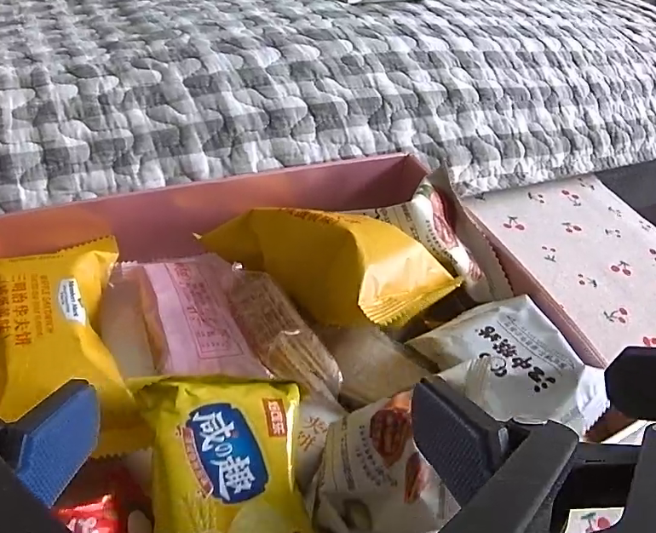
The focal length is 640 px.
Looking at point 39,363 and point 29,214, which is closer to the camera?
point 39,363

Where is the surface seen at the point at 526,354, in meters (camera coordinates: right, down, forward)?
(0.077, 0.034, 0.238)

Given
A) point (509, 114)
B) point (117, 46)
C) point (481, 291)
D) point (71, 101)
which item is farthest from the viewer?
point (509, 114)

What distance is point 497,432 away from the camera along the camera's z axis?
0.110 meters

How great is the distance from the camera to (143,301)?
25.1cm

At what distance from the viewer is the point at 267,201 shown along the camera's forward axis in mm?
318

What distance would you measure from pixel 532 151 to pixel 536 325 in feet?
0.656

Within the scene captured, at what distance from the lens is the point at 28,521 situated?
0.215ft

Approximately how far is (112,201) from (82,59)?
0.441 feet

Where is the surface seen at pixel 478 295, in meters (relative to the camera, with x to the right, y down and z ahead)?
(0.070, 0.014, 0.292)

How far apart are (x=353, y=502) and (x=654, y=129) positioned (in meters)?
0.435

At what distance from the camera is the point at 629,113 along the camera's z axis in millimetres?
470

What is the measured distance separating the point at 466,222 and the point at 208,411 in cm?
16.3

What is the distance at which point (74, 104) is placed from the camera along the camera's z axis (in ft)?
1.060

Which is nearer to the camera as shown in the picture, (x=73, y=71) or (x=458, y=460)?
(x=458, y=460)

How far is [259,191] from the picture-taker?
0.313 meters

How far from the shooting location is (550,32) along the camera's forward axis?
484 mm

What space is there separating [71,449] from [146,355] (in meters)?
0.111

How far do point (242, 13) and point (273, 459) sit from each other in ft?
1.070

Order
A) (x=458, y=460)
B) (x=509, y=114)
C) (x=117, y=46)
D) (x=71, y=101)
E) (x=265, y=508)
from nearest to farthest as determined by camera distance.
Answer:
(x=458, y=460) → (x=265, y=508) → (x=71, y=101) → (x=117, y=46) → (x=509, y=114)

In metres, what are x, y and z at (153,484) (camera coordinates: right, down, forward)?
(-0.053, 0.069, 0.186)

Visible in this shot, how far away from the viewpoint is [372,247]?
24.2 centimetres

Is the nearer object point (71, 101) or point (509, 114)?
point (71, 101)
